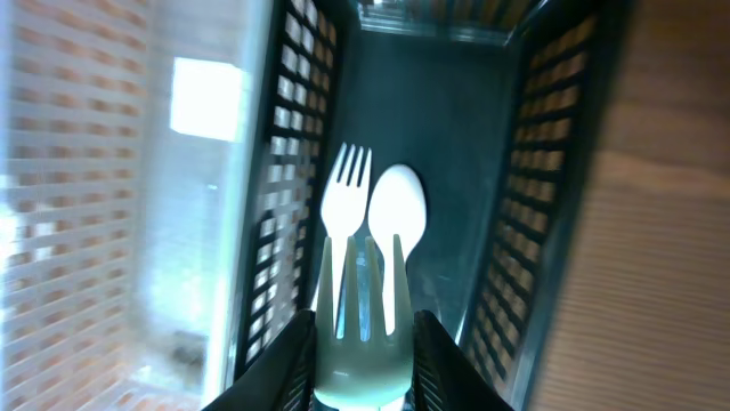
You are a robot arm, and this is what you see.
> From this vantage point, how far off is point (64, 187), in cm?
~19.3 centimetres
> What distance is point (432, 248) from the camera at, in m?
~0.225 metres
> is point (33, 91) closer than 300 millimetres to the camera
Yep
